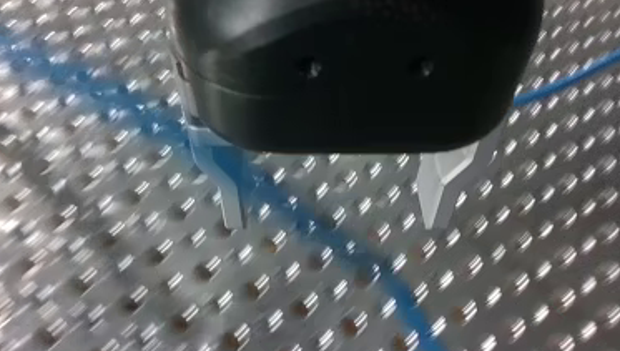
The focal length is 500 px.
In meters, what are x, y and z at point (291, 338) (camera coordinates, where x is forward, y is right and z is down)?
(0.185, -0.007, 0.060)

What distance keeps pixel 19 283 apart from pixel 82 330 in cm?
3.0

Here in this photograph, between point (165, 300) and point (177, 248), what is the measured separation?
2.1cm

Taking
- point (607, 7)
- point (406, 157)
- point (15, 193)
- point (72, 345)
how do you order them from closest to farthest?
point (72, 345) < point (15, 193) < point (406, 157) < point (607, 7)

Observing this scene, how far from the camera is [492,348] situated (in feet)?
0.643

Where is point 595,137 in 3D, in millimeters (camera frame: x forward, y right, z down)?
(267, 148, -20)

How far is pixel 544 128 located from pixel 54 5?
0.853 ft

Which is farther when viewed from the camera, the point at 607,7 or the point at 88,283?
the point at 607,7

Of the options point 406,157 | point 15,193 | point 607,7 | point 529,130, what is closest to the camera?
point 15,193

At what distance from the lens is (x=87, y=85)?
235 mm

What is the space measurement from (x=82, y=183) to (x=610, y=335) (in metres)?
0.225

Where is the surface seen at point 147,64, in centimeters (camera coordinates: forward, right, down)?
(24.8, -8.0, -5.4)

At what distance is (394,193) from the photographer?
22.8 cm

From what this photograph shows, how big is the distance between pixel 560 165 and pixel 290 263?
0.481 feet

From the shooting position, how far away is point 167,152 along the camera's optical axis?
0.222m

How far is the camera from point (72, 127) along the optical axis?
222 millimetres

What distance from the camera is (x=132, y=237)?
0.198 metres

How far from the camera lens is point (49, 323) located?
175 mm

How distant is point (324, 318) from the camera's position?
0.192 m

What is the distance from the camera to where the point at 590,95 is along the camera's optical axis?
0.929 feet

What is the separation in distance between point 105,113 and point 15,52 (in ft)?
0.188

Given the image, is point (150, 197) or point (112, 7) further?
point (112, 7)

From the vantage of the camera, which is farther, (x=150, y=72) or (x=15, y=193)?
(x=150, y=72)
